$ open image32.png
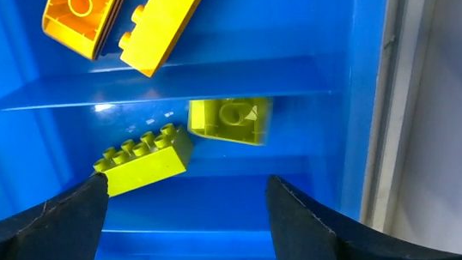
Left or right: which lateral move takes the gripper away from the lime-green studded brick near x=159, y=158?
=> right
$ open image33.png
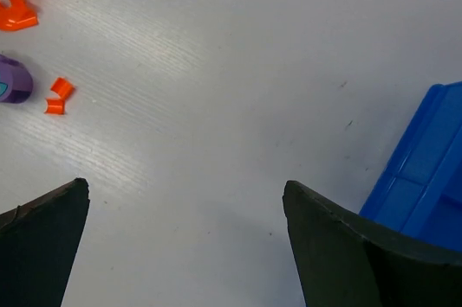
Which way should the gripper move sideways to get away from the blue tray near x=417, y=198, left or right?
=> left
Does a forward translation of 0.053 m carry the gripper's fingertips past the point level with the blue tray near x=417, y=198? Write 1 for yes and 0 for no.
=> 1
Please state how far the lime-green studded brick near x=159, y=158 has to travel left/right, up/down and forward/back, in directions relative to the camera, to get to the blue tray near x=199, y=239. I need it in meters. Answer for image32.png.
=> right by 0.025 m; down by 0.071 m; forward by 0.071 m
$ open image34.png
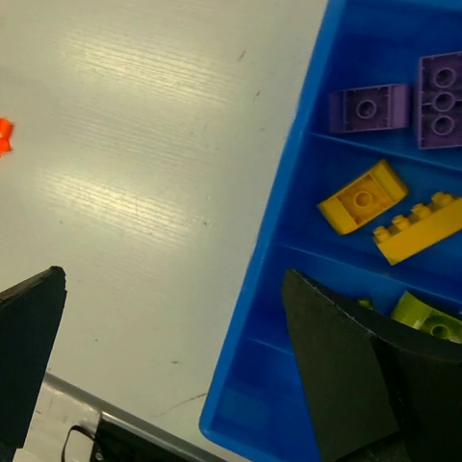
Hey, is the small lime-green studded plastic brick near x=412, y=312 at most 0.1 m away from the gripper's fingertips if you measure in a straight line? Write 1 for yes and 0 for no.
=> 0
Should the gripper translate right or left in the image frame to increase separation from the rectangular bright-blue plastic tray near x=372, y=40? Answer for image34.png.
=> left
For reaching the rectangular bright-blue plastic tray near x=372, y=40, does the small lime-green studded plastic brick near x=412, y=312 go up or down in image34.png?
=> up
